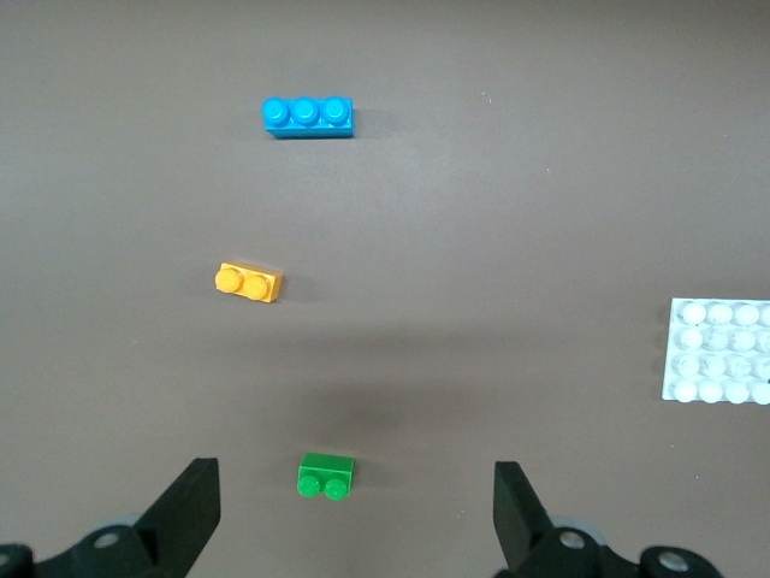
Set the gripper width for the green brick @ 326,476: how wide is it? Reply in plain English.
Approximately 6.5 cm.
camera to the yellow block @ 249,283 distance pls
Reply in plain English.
Estimated at 51.2 cm.
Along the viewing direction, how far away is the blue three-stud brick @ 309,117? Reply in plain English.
About 48.7 cm from the camera.
